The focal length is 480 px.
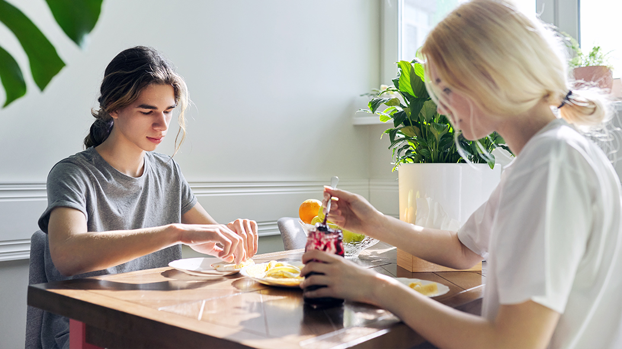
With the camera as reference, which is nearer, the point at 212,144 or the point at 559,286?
the point at 559,286

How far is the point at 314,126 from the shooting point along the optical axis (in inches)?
112

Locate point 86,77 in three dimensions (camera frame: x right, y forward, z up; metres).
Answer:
(-0.89, 1.88, 0.39)

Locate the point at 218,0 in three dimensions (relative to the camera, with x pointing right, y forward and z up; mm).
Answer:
(-454, 2342, 860)

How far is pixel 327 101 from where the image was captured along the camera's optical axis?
2.91 m

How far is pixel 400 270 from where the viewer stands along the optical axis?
124cm

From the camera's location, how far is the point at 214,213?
7.63 ft

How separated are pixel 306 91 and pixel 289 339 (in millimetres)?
2235

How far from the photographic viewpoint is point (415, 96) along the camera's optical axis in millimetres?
1339

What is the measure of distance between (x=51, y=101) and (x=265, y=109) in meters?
1.07

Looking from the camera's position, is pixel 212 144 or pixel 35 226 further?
pixel 212 144

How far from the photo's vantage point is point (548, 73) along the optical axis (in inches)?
30.5

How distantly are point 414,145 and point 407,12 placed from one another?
204cm

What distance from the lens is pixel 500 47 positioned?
2.44 feet

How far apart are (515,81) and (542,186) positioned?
18 cm

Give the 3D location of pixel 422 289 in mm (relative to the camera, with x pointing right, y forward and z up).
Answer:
(226, 965, -234)

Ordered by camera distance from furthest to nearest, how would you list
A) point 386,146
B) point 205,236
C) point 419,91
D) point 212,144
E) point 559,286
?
point 386,146 > point 212,144 > point 419,91 > point 205,236 > point 559,286

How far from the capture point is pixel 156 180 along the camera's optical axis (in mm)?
1662

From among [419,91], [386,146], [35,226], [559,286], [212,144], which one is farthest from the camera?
[386,146]

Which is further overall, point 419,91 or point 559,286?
point 419,91

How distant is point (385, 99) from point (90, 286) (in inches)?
38.7

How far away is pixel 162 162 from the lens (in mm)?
1735

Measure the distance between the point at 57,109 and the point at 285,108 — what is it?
1201 mm
